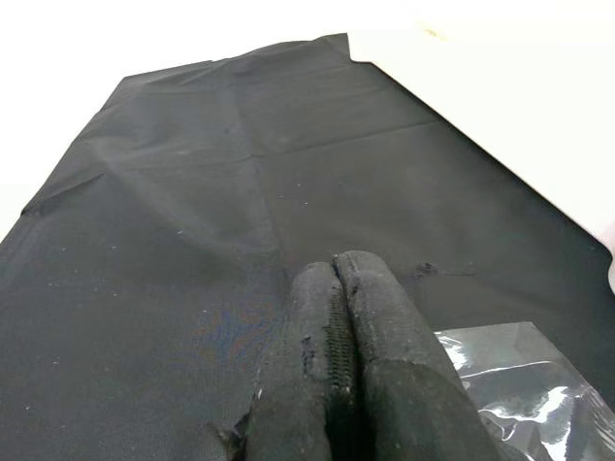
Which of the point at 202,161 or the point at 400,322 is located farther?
the point at 202,161

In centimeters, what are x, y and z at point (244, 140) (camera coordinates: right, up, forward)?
(-6.6, 9.5, 41.8)

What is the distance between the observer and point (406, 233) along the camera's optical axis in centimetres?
26.3

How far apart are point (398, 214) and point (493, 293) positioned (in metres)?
0.088

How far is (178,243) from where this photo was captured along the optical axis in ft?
0.948

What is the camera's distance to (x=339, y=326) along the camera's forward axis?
6.8cm

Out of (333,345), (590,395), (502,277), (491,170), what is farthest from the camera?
(491,170)

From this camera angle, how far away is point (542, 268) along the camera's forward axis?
22.4 centimetres

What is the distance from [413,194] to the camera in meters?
0.294

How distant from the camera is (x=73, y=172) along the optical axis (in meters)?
0.400

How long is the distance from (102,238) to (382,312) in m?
0.299

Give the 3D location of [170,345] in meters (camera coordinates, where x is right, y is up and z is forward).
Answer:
(-0.079, -0.066, 0.229)

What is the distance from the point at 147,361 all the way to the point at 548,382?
0.200 m

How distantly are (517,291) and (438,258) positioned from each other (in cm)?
4.6

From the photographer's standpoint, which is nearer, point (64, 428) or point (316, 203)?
point (64, 428)

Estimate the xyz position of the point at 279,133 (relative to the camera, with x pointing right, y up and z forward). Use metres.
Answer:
(-0.029, 0.103, 0.418)

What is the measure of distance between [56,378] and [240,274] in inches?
4.63

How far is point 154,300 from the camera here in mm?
257

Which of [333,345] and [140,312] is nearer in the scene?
[333,345]

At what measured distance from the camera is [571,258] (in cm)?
22.5

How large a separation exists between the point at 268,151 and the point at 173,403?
0.827ft

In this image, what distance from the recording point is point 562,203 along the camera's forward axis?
25.0 cm

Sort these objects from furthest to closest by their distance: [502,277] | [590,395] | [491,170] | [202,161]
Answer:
1. [202,161]
2. [491,170]
3. [502,277]
4. [590,395]
